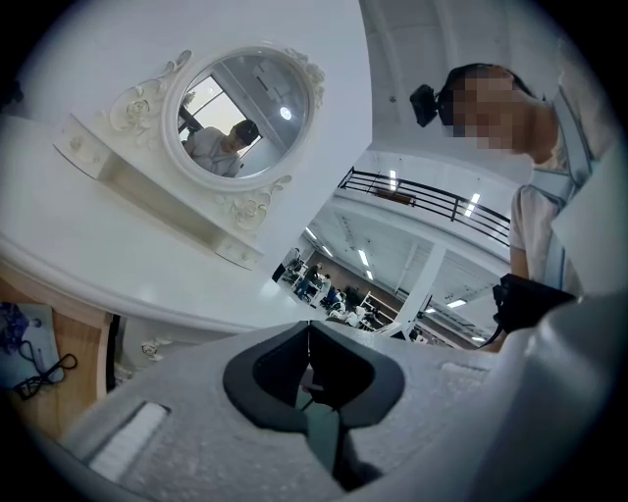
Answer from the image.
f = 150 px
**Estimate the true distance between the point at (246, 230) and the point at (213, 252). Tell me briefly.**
About 7.3 inches, straight-line.

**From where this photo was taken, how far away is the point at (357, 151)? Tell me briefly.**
Approximately 37.3 inches.

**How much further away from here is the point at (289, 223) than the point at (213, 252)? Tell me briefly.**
By about 13.5 inches.

